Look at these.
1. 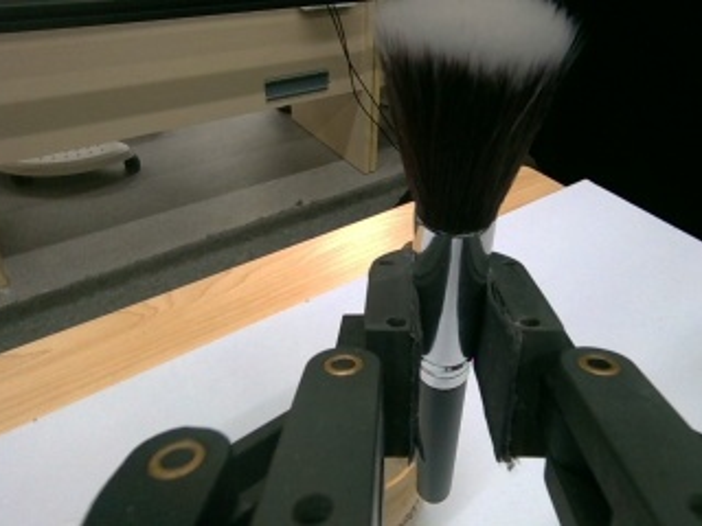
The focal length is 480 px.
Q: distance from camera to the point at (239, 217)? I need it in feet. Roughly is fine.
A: about 5 ft
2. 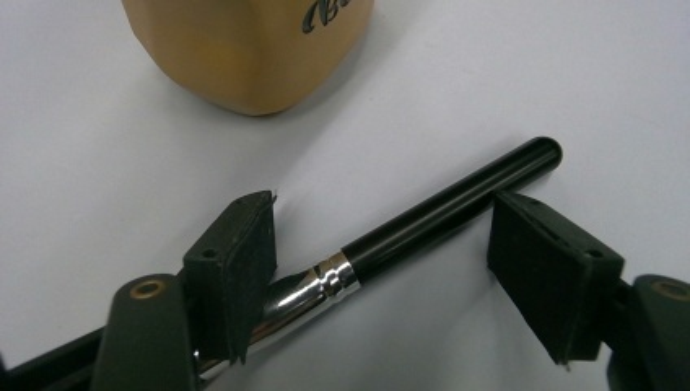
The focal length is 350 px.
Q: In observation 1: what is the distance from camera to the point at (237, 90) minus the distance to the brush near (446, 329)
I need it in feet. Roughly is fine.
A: about 4 ft
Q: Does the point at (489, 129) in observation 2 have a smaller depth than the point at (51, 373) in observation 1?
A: yes
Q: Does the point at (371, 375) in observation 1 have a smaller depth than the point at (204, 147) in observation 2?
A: yes
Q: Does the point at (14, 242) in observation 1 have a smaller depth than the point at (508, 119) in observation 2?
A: no
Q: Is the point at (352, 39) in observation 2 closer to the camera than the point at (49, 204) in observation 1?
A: yes
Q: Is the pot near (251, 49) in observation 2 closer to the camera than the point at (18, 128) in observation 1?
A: yes
